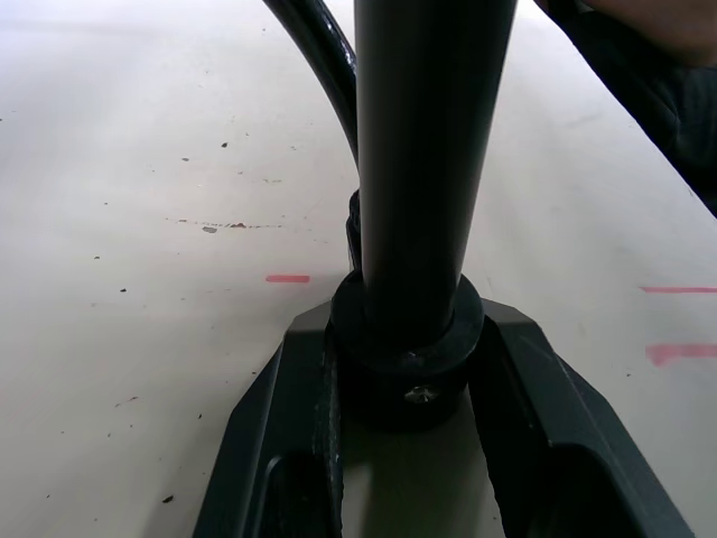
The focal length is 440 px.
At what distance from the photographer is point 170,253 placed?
0.122 meters

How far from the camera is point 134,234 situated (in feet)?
0.418

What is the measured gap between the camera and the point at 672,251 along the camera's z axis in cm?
13.0

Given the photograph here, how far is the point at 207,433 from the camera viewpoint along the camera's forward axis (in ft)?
0.288

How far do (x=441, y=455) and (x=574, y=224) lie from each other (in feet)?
0.298

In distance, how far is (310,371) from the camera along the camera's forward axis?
65 millimetres

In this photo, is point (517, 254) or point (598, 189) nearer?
point (517, 254)

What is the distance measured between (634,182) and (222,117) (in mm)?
162

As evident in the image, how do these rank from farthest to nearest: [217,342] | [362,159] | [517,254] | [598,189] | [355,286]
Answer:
[598,189], [517,254], [217,342], [355,286], [362,159]

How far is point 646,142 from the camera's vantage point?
0.580ft

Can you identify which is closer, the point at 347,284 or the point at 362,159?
the point at 362,159

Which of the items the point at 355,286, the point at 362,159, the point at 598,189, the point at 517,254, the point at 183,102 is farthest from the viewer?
the point at 183,102

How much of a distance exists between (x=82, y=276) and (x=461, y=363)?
0.103 meters

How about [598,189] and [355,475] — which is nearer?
[355,475]

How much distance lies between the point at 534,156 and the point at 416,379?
130 millimetres

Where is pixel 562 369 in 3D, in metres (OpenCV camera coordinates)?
(0.032, 0.016, 0.065)

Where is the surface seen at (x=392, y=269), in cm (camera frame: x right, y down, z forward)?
(0.6, 0.1, 6.4)

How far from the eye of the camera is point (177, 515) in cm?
7.8

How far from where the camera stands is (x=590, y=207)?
0.145 meters

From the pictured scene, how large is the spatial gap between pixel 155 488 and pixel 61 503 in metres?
0.017

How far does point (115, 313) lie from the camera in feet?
0.355

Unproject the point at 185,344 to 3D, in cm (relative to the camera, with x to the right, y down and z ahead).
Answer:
(-4.0, 1.9, 10.2)
